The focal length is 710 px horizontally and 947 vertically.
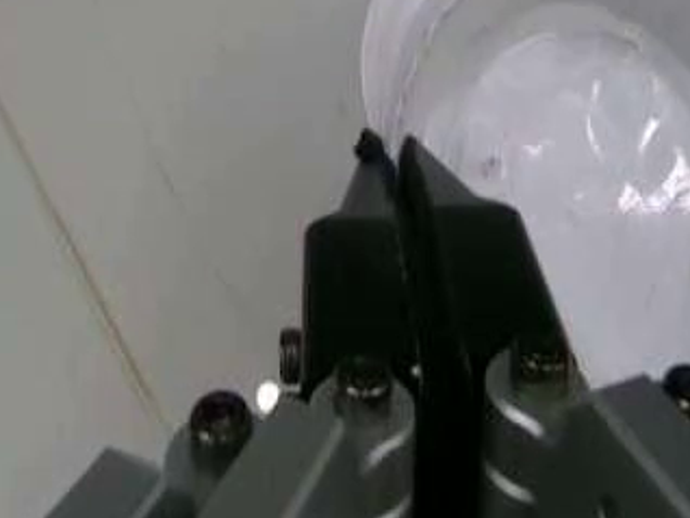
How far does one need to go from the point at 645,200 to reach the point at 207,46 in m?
0.126

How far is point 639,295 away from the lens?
0.544ft

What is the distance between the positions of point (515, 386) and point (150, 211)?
0.126m

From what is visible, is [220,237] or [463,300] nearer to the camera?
[463,300]

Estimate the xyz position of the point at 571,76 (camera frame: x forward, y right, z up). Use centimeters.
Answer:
(17.2, 5.6, 3.4)

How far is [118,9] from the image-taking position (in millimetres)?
219

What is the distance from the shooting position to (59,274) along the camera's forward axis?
187mm

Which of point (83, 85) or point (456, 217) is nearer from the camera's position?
point (456, 217)

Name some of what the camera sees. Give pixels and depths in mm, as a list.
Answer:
- white lid (654,159): 169 mm

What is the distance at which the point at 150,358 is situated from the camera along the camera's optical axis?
6.89 inches

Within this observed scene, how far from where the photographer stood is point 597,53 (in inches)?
6.74

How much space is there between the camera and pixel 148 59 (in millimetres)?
210

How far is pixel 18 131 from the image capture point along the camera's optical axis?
0.677 ft

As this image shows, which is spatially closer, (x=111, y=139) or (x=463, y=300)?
(x=463, y=300)

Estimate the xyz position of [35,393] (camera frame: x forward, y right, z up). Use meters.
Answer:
(0.176, -0.077, -0.025)

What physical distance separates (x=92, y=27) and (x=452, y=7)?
0.391ft

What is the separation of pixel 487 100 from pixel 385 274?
77mm

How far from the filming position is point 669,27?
16.8cm
